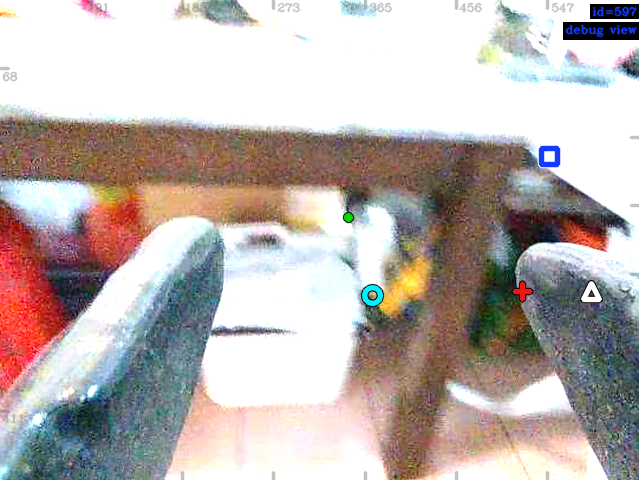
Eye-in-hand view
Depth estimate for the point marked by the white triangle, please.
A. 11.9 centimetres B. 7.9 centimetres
B. 7.9 centimetres
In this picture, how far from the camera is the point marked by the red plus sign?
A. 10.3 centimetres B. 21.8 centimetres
A. 10.3 centimetres
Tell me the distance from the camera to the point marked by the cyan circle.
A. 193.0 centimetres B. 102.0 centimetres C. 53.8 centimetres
B. 102.0 centimetres
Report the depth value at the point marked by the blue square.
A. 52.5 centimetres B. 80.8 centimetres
A. 52.5 centimetres
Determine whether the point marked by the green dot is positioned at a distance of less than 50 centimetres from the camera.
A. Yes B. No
B. No
